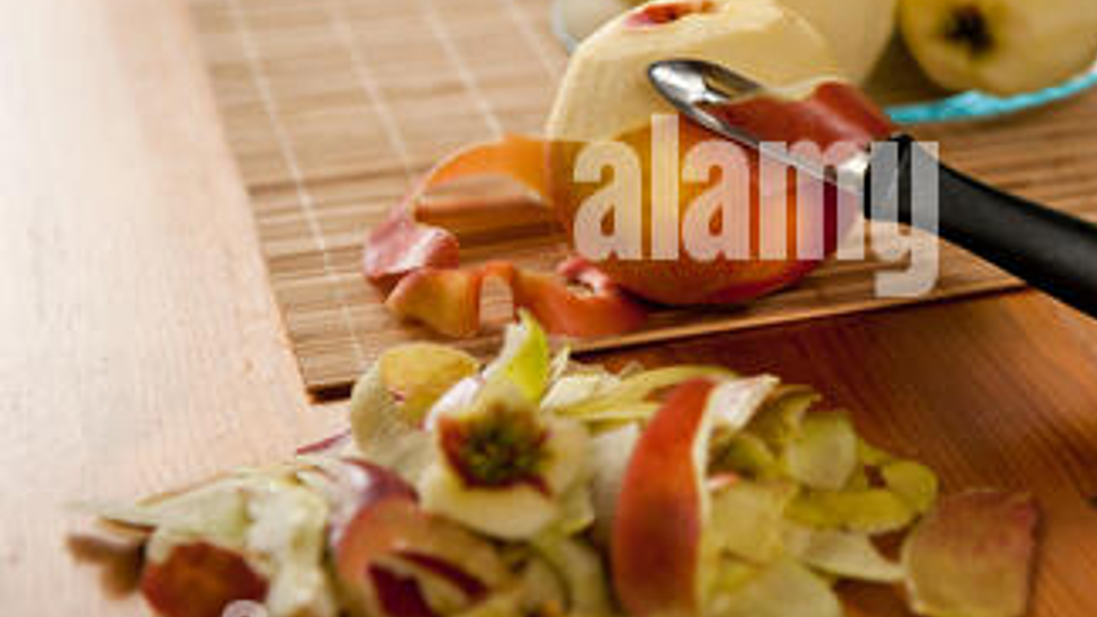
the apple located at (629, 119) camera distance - 685 millimeters.
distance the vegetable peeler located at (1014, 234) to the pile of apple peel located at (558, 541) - 136 millimeters.
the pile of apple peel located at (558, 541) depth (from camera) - 590 millimeters.
